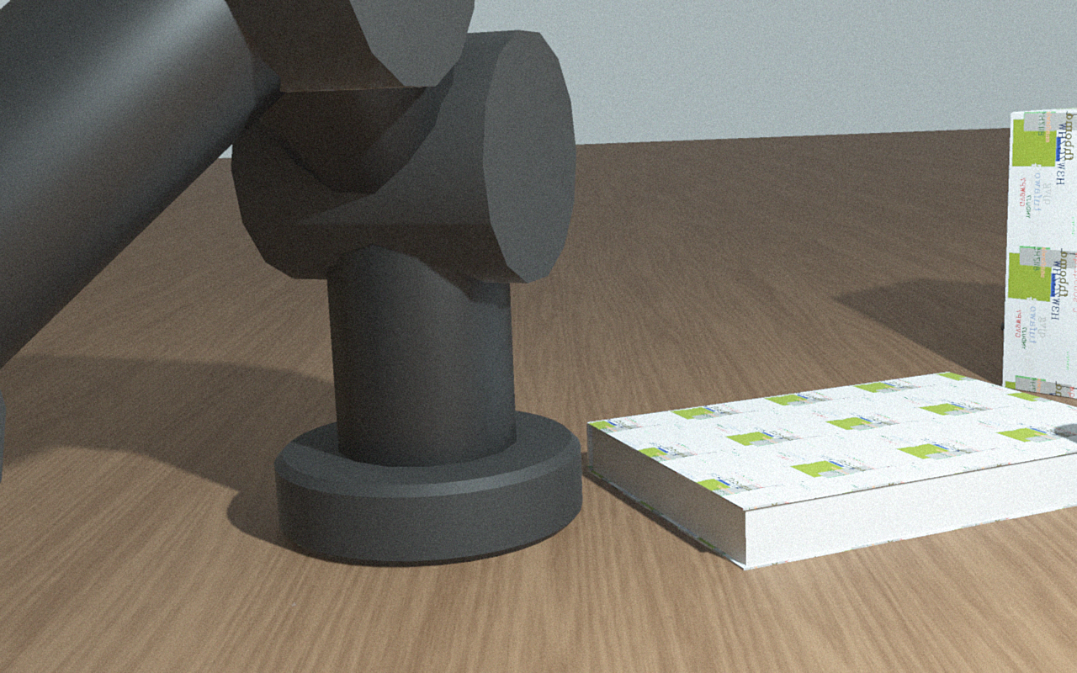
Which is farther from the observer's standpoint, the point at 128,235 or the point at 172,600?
the point at 172,600

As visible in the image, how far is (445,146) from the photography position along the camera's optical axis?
48.8 centimetres

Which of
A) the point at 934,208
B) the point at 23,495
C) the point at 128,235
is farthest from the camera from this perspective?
the point at 934,208

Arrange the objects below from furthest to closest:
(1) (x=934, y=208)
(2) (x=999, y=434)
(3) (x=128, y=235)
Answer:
1. (1) (x=934, y=208)
2. (2) (x=999, y=434)
3. (3) (x=128, y=235)

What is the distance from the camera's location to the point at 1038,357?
0.758 meters

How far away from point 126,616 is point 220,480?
17.3cm

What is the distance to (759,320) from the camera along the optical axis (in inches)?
41.00

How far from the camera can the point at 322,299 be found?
1242 mm

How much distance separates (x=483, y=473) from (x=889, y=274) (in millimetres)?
838

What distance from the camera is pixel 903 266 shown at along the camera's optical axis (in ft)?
4.322

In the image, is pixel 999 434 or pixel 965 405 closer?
pixel 999 434

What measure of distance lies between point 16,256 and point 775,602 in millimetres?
288

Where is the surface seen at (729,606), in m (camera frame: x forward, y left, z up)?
(0.466, -0.070, -0.100)

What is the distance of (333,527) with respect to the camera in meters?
0.520

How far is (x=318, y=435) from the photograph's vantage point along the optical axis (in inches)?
23.37

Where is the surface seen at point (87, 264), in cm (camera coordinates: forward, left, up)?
(40.6, 14.5, 2.3)

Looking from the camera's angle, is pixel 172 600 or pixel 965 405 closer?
pixel 172 600

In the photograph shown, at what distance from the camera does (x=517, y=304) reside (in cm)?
116.6

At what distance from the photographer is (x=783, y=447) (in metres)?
0.575

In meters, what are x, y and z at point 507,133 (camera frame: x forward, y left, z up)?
(0.504, 0.012, 0.081)

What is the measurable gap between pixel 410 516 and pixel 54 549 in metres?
0.169

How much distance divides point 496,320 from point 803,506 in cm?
15.0

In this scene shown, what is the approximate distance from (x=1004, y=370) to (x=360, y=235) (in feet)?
1.468
